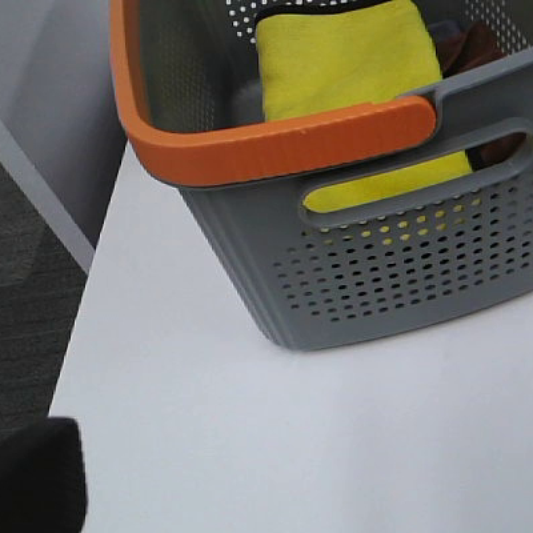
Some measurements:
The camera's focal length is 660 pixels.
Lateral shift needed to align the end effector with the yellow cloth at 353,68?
8 millimetres to the right
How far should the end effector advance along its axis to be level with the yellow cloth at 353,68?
Around 414 millimetres
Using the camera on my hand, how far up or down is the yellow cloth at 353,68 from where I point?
53 millimetres up
